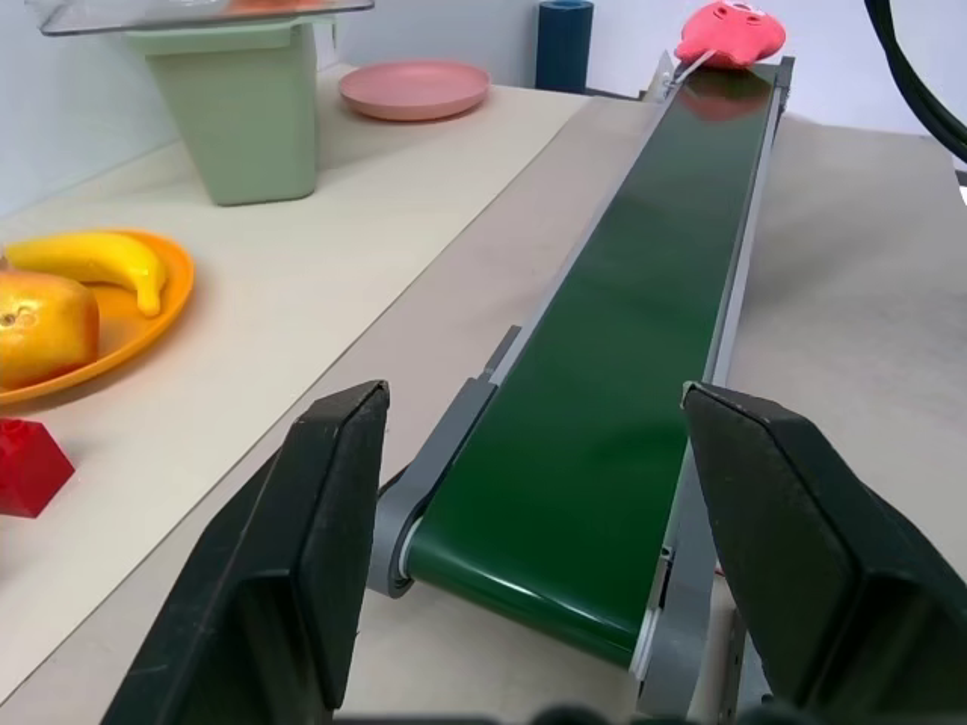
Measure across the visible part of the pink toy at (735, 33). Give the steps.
Real span ~ 10.1 cm
Endpoints: (682, 33), (784, 33)
Span in the image = 784 - 682 = 102 px
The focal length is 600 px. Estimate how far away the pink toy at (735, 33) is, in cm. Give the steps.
Depth = focal length * real span / span in the image = 600 * 10.1 / 102 = 59.4 cm
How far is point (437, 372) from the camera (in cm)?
36.1
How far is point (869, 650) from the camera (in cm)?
6.3
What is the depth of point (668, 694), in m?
0.161
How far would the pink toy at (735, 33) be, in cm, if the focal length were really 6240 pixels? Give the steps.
Depth = focal length * real span / span in the image = 6240 * 10.1 / 102 = 617.9 cm
